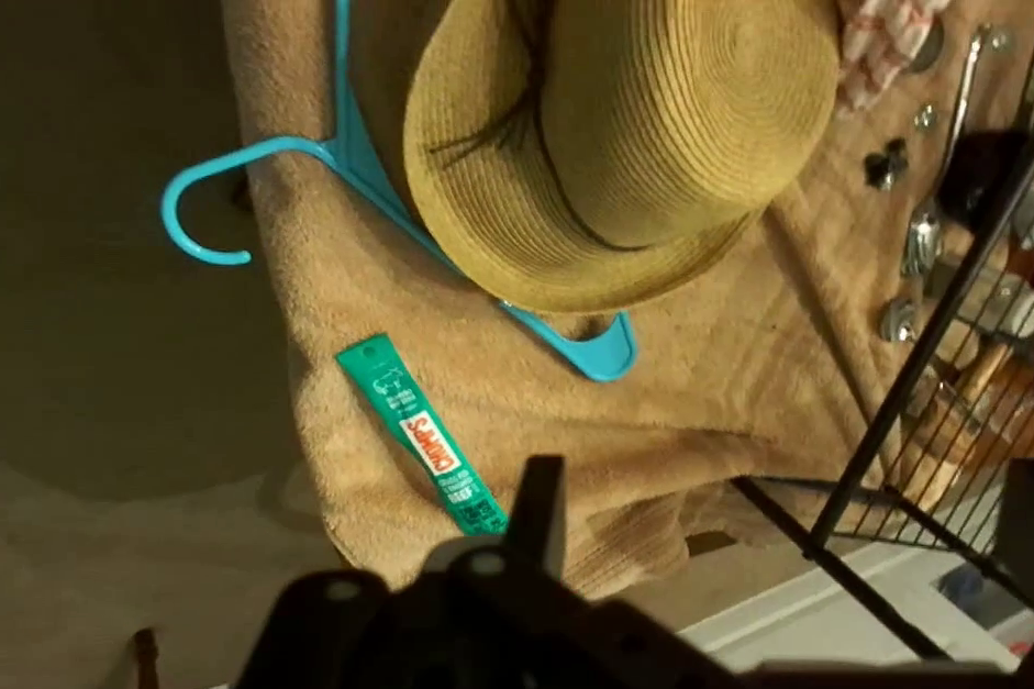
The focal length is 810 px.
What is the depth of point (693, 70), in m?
0.381
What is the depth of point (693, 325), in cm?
63.8
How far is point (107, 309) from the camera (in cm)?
107.2
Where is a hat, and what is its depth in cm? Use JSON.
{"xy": [614, 119], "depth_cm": 38.9}
